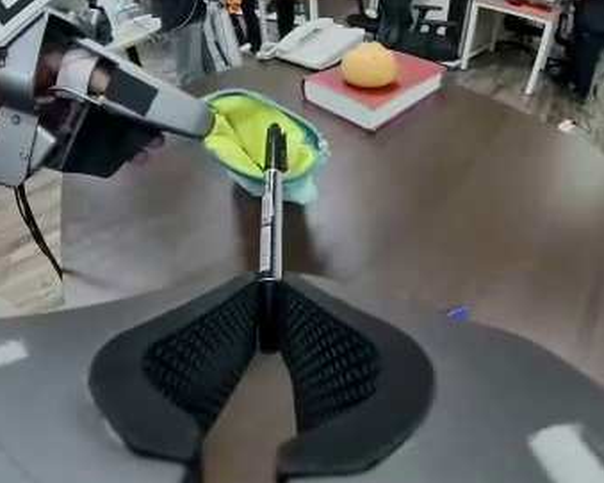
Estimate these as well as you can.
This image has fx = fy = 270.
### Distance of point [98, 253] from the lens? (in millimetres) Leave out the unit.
289

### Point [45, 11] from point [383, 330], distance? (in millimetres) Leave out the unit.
215

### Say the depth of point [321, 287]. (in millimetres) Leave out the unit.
105

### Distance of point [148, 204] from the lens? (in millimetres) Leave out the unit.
335

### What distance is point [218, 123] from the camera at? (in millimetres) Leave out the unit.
185

